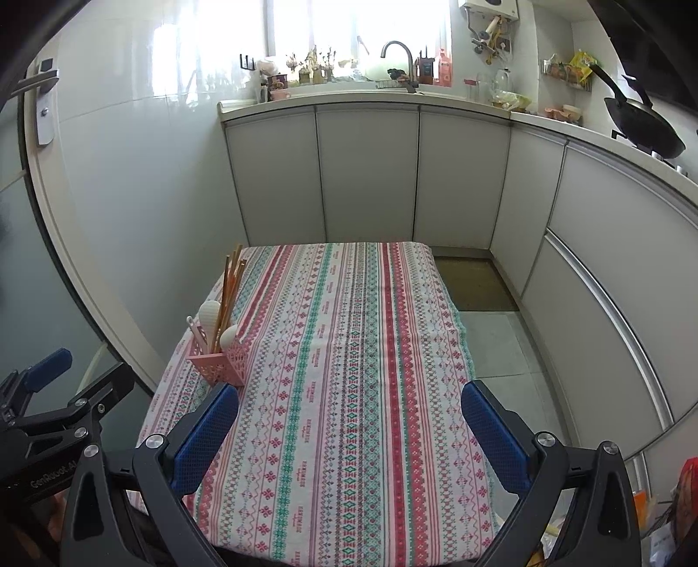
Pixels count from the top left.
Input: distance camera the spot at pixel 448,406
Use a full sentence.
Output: From the viewpoint of this photo, the spot at pixel 448,406 is 39.9 cm away.
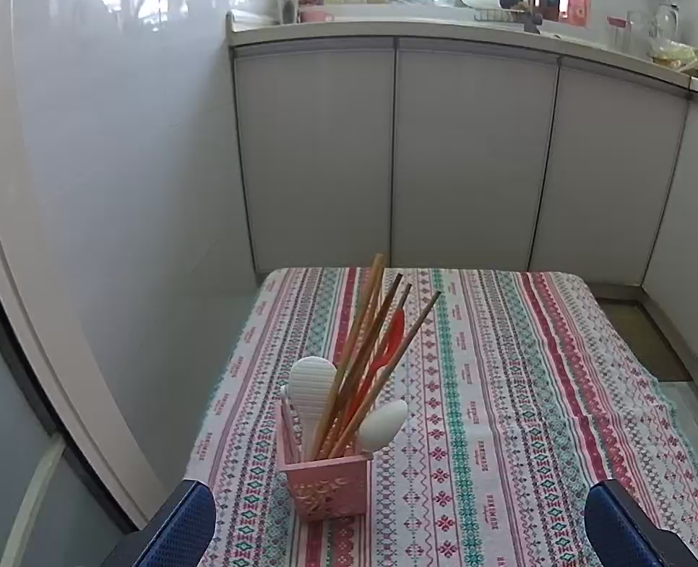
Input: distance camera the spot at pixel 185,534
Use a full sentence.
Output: From the viewpoint of this photo, the spot at pixel 185,534 is 9.1 cm away.
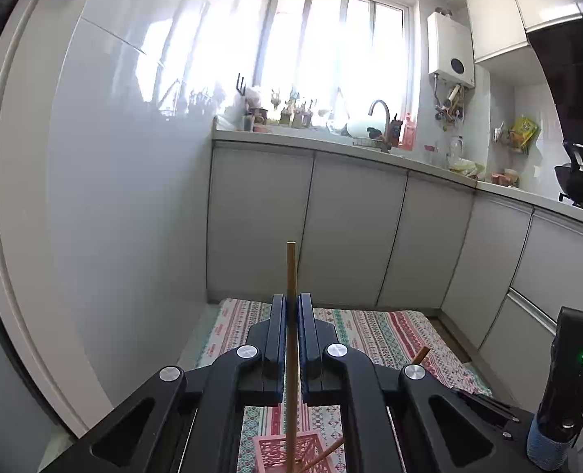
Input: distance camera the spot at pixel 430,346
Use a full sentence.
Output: From the viewpoint of this photo, the spot at pixel 430,346 is 52.2 cm away.
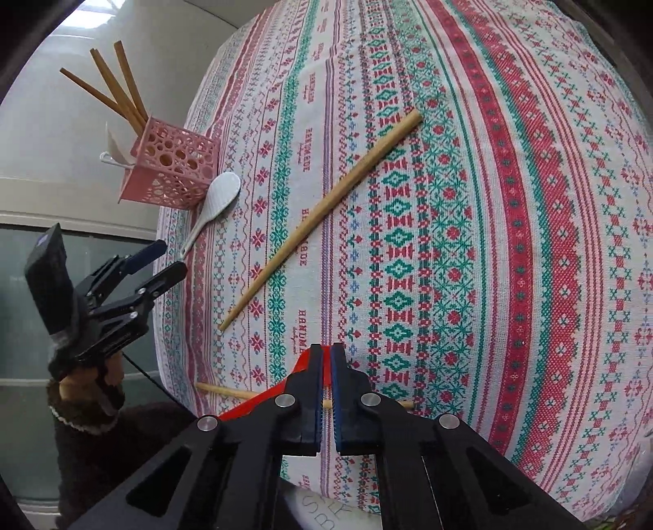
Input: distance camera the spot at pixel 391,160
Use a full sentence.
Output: From the viewpoint of this photo, the spot at pixel 391,160 is 14.3 cm away.
